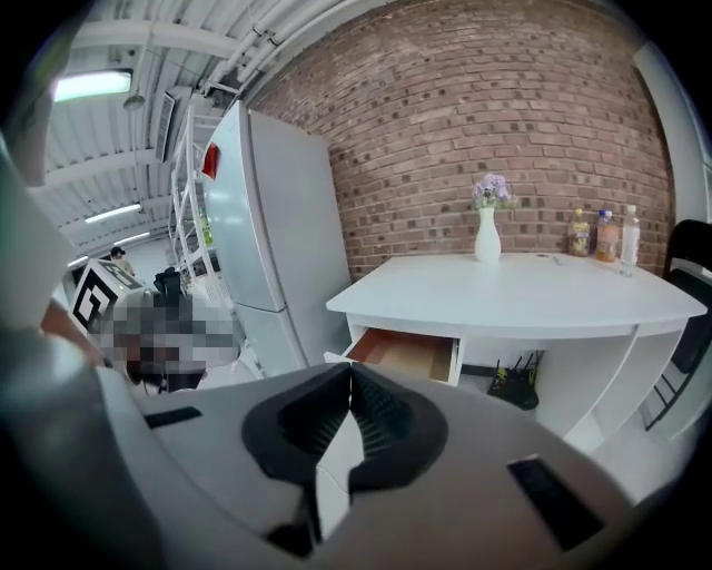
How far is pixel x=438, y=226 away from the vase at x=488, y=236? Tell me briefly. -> roughly 27.2 cm
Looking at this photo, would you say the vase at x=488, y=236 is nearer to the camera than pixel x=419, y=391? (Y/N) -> N
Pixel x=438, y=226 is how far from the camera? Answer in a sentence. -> That's 75.5 cm.
